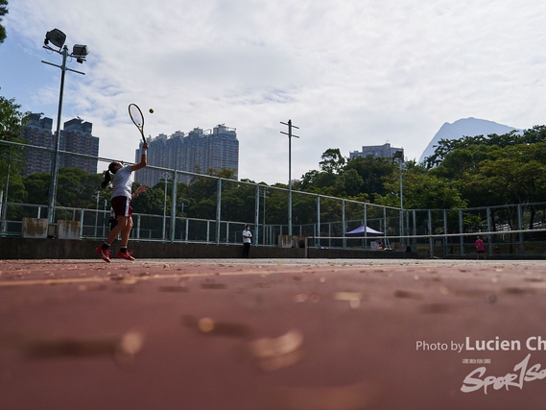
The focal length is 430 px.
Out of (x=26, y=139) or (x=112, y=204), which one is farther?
(x=26, y=139)

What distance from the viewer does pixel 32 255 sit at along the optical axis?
933 cm

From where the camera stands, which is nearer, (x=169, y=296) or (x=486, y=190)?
(x=169, y=296)

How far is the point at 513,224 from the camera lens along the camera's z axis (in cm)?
2808

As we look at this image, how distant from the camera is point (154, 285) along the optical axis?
53.3 inches

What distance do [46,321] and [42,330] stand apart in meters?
0.08

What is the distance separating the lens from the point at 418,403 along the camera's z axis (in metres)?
0.43

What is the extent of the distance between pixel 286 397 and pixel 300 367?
6 centimetres

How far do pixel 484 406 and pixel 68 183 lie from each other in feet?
39.7

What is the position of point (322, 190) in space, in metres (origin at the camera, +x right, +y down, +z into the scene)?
(6.40, -1.85, 54.59)

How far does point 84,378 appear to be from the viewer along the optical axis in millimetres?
422

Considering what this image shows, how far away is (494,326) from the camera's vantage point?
0.68m

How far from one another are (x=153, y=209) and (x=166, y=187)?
2.63 ft

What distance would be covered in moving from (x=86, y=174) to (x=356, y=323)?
1249 cm

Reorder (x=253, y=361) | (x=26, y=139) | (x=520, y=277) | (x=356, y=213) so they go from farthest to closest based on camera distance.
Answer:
(x=26, y=139) → (x=356, y=213) → (x=520, y=277) → (x=253, y=361)

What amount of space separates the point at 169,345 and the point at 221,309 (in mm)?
279

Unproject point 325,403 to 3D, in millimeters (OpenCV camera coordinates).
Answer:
(49, 186, 398)

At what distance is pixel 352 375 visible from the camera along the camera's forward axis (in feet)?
1.49

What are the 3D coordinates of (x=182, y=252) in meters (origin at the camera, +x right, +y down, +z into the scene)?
(-2.71, 1.41, 12.81)

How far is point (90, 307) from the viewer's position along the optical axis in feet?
2.73

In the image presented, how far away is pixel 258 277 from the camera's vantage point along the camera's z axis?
176 cm

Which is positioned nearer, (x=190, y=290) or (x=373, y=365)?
(x=373, y=365)

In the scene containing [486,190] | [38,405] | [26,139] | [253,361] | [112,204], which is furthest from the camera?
[486,190]
